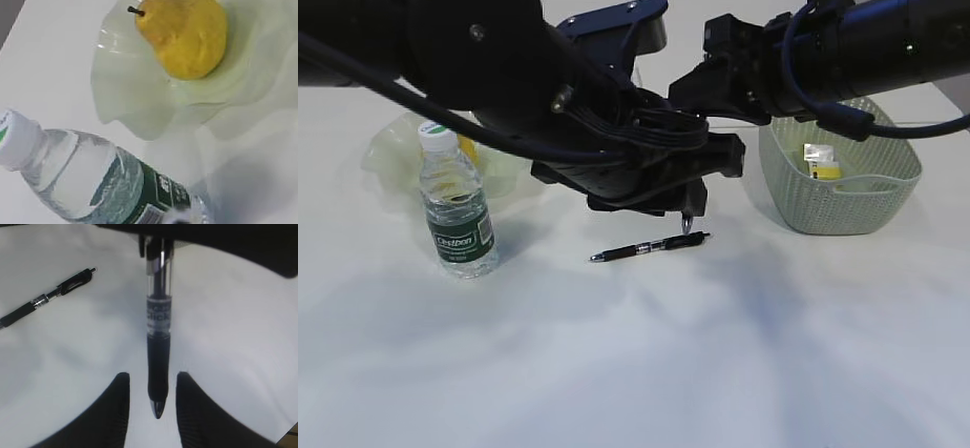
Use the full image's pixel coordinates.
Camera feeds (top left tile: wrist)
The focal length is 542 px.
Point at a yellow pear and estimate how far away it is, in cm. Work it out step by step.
Location: (185, 30)
Edges: (154, 50), (222, 6)
Size in the image = √((222 − 154)² + (50 − 6)²) = 81 px
Physical size ≈ 6.9 cm
Depth = focal length × physical size ÷ size in the image = 542 × 6.9 ÷ 81 = 46.2 cm
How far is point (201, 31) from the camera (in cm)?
44.8
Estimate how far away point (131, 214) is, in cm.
35.8
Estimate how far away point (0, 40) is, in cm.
128.5
